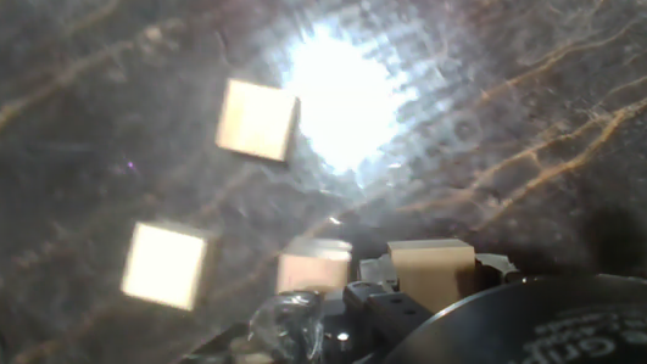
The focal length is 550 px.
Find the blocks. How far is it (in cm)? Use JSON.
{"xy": [257, 119], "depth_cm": 23.9}
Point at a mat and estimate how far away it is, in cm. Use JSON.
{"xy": [523, 60], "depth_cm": 26.4}
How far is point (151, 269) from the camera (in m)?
0.237
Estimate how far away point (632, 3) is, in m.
0.263
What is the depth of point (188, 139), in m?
0.269
